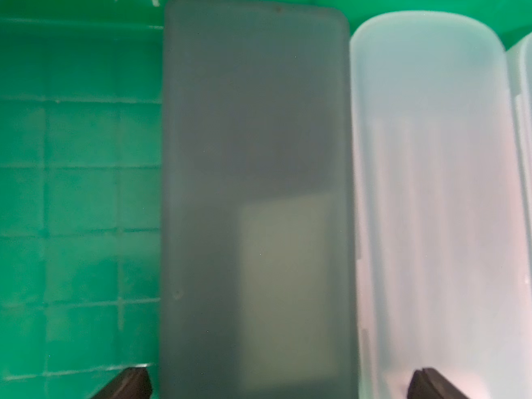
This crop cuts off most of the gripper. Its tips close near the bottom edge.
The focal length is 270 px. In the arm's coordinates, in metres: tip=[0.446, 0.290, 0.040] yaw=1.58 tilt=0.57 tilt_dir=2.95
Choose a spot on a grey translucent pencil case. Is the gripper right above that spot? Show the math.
Grey translucent pencil case: at (254, 196)
Where the gripper would land: (290, 384)
Error right in the image: about -0.014 m
Error up in the image: about 0.062 m
Image right, in the arm's axes = (cos(yaw), sin(yaw)) = (cos(1.58), sin(1.58)) = (-0.009, 1.000)
Image up, in the arm's axes = (-sin(yaw), cos(yaw)) = (-1.000, -0.009)
Move = error right * image right + error up * image up = -0.014 * (-0.009, 1.000) + 0.062 * (-1.000, -0.009) = (-0.062, -0.015) m
New position = tip + move = (0.446, 0.290) + (-0.062, -0.015) = (0.384, 0.275) m
Distance to move = sqrt((-0.062)^2 + (-0.015)^2) = 0.064 m
Lined up (within 0.02 m)? 0.064 >= 0.02, so no
